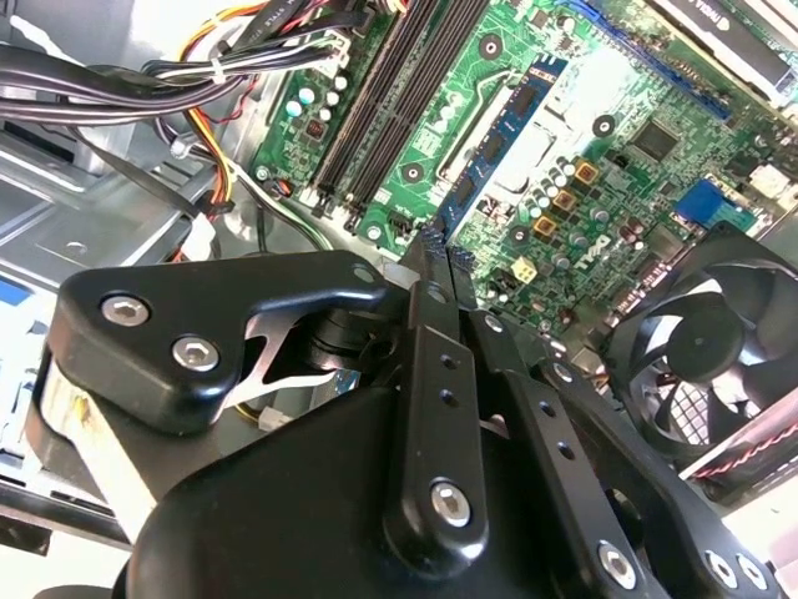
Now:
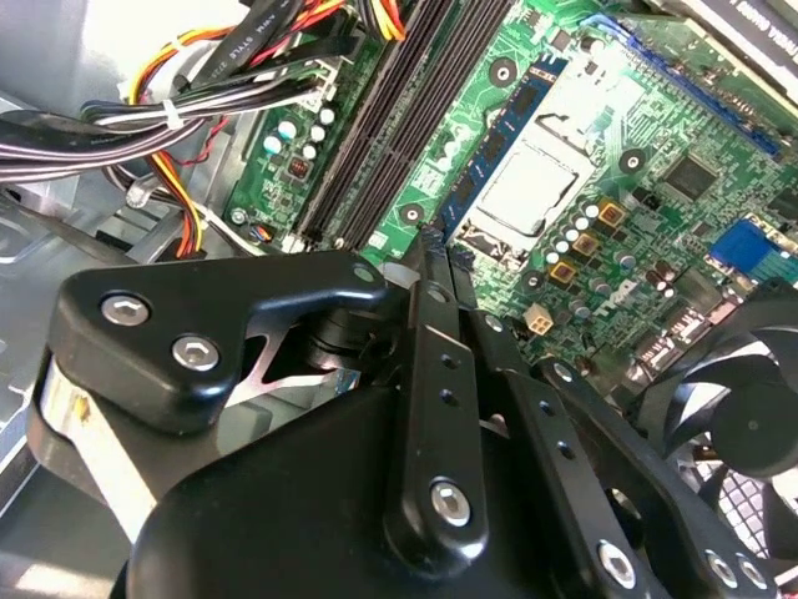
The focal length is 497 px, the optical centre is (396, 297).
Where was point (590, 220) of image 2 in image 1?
[568, 178]
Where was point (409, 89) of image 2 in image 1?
[411, 61]
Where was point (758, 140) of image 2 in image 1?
[711, 106]
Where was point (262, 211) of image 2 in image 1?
[283, 169]
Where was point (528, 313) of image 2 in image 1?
[515, 265]
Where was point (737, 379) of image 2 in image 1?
[689, 309]
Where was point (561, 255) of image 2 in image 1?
[543, 210]
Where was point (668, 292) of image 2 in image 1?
[639, 245]
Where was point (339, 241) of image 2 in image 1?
[350, 196]
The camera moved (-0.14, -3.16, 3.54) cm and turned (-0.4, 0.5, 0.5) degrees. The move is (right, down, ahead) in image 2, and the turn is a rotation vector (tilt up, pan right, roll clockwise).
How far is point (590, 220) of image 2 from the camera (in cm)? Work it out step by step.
Same point in image 1: (568, 178)
Lens distortion: small
Without the rotation = (568, 178) rotated by (0.4, -0.5, -0.5) degrees = (562, 173)
Disparity in y = 173 − 220 = -47 px
Pixels from centre = 173 − 297 = -124 px
Depth = (focal length × move down − pixels from centre × move ahead) ÷ disparity = (497 × (-3.16) − (-124) × 3.54) ÷ (-47) = (-1570.52 − (-438.96)) ÷ (-47) = -1131.56 ÷ (-47) = 24.1 cm
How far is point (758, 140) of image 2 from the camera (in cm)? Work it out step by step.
Same point in image 1: (711, 106)
Lens distortion: small
Without the rotation = (711, 106) rotated by (0.4, -0.5, -0.5) degrees = (704, 100)
Disparity in x = 704 − 758 = -54 px
Pixels from centre = 704 − 396 = 308 px
Depth = (focal length × move right − pixels from centre × move ahead) ÷ disparity = (497 × (-0.14) − 308 × 3.54) ÷ (-54) = (-69.58 − 1090.32) ÷ (-54) = -1159.9 ÷ (-54) = 21.5 cm
